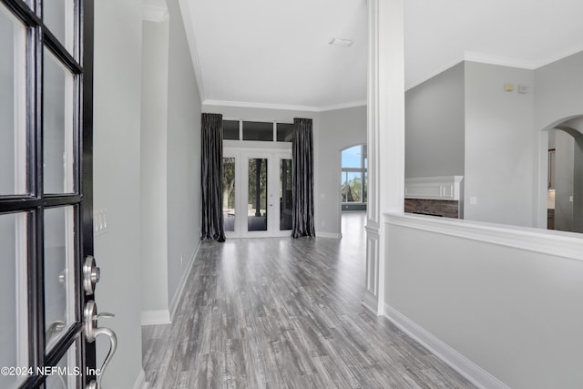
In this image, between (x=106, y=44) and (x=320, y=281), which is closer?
(x=106, y=44)

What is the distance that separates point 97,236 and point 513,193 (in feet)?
18.4

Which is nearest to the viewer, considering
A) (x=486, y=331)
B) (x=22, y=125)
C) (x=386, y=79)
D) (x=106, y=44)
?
(x=22, y=125)

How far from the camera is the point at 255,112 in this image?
700cm

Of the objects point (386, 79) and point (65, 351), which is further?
point (386, 79)

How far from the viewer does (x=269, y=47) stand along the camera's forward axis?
14.0ft

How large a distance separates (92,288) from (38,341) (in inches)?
9.8

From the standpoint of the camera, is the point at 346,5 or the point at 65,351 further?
the point at 346,5

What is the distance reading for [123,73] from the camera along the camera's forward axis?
1373 mm

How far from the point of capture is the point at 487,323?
171 centimetres

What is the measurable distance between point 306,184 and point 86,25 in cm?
637

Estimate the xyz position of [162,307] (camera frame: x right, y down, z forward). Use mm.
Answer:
(-1118, 979, 2508)

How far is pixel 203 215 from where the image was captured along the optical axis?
6555 millimetres

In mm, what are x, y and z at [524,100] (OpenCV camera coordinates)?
(3816, -1538, 4742)

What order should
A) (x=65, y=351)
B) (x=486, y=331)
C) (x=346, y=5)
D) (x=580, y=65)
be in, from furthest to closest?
(x=580, y=65) > (x=346, y=5) > (x=486, y=331) > (x=65, y=351)

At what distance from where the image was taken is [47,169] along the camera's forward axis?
62 cm

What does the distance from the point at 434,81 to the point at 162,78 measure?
4.60m

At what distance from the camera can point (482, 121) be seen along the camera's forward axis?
4.56 metres

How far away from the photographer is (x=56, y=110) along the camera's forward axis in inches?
25.9

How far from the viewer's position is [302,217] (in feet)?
23.0

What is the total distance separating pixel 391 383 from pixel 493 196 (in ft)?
13.1

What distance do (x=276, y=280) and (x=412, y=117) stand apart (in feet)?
13.7

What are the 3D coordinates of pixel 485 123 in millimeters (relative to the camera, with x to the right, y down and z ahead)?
(3073, -1123, 4570)
